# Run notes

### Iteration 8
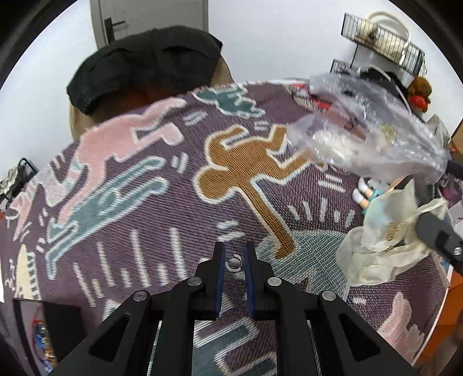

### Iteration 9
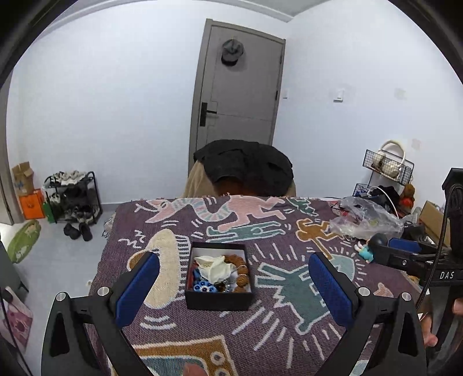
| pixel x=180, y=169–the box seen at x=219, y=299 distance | 64.5 inches |
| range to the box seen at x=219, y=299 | 9.4 inches |
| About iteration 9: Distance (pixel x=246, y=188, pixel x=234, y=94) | 46.3 inches |
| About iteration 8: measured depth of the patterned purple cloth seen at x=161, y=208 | 7.2 inches |
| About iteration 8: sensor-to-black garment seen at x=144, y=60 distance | 12.9 inches |
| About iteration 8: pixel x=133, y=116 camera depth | 9.5 inches |
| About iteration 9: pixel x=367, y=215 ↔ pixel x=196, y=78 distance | 65.2 inches |
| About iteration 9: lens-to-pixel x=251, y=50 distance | 51.2 inches |
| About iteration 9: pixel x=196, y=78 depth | 52.4 inches |
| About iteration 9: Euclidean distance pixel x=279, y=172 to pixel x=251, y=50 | 57.2 inches |
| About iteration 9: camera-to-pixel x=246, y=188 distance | 33.5 inches |
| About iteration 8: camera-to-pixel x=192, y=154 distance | 8.8 inches |
